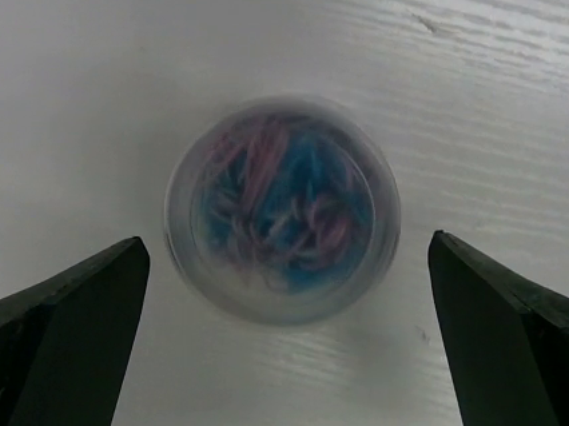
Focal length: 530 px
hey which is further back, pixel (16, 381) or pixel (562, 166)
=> Pixel (562, 166).
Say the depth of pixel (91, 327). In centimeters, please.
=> About 11.5 cm.
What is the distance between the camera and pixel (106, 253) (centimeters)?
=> About 13.2 cm.
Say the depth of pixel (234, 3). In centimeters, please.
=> About 17.1 cm.
